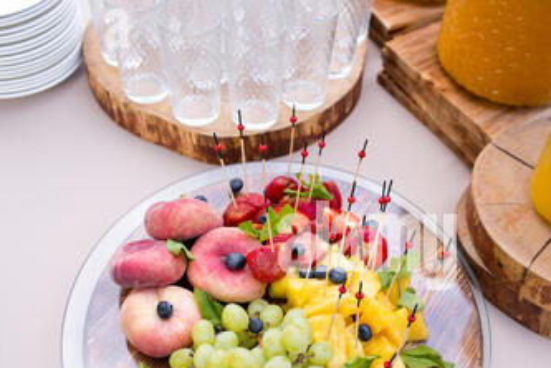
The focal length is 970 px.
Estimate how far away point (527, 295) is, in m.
0.901
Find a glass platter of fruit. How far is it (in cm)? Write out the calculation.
Pixel: (275, 338)
Endpoints: (63, 338), (487, 338)
Span in the image = 487 - 63 = 424 px
Actual span ≈ 36.5 cm
Depth = focal length · actual span / span in the image = 970 · 36.5 / 424 = 83.5 cm
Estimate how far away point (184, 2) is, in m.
0.930
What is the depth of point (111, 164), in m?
1.023
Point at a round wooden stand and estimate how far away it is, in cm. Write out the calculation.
Pixel: (225, 125)
Endpoints: (96, 98), (338, 121)
Span in the image = √((338 - 96)² + (121 - 98)²) = 243 px
Actual span ≈ 25.6 cm
Depth = focal length · actual span / span in the image = 970 · 25.6 / 243 = 102.2 cm
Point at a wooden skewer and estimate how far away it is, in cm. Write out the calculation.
Pixel: (244, 153)
Endpoints: (239, 110), (247, 193)
Span in the image = √((247 - 239)² + (193 - 110)²) = 83 px
Actual span ≈ 8.2 cm
Depth = focal length · actual span / span in the image = 970 · 8.2 / 83 = 95.8 cm
